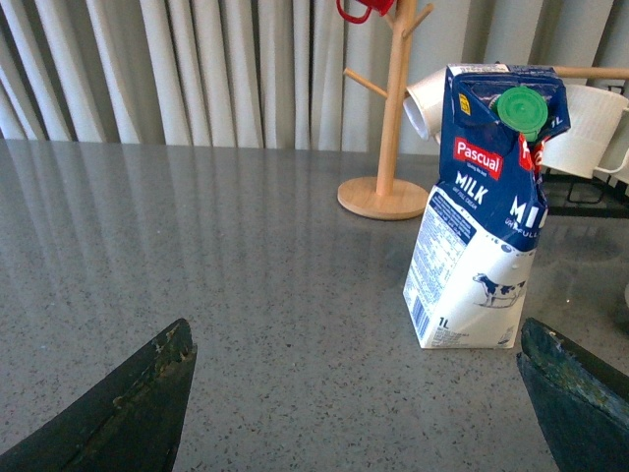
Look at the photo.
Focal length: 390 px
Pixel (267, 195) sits 56.3 cm from the camera.
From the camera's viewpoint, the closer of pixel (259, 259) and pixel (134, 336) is pixel (134, 336).
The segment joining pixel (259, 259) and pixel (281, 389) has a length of 17.2 cm.
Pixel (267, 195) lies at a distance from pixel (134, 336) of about 30.4 cm.
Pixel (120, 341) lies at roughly 29.7 cm from the camera.
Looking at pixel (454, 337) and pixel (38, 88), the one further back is pixel (38, 88).
